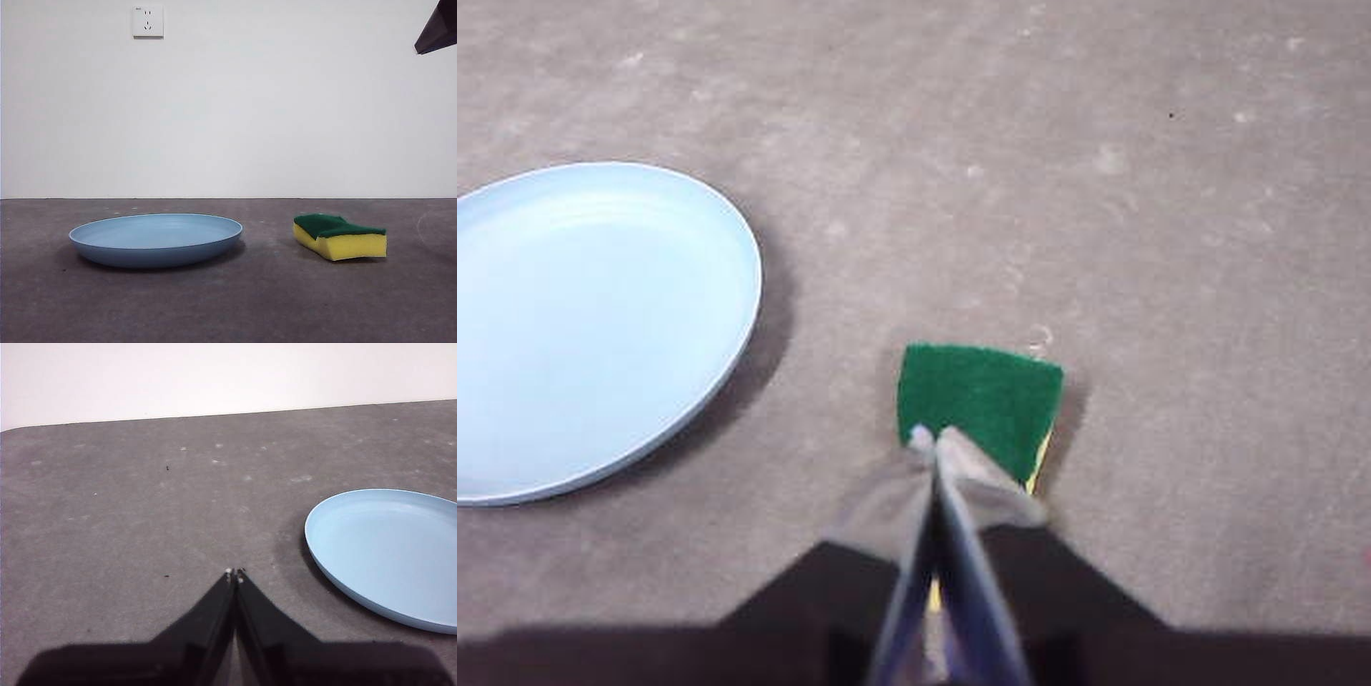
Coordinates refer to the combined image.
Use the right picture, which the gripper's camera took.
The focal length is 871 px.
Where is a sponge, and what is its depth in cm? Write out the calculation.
Position in the image: (978, 394)
Endpoints: (897, 388), (1052, 431)
Span in pixels = sqrt((1052 - 897)**2 + (431 - 388)**2) = 161 px
Actual span ~ 6.4 cm
Depth = focal length * actual span / span in pixels = 871 * 6.4 / 161 = 34.6 cm
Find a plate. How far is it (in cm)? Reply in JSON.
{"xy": [541, 324], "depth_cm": 41.9}
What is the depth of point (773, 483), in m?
0.363
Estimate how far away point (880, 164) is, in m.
0.492
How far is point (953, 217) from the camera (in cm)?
46.1
